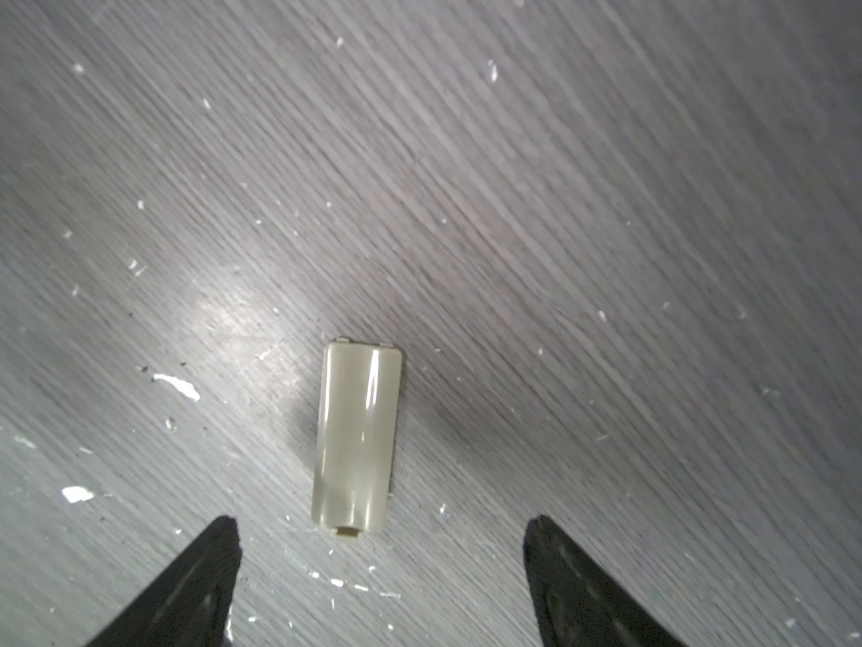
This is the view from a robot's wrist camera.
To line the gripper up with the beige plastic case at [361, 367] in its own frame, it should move 0.5 centimetres left and 2.8 centimetres up.
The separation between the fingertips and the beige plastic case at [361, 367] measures 4.2 centimetres.
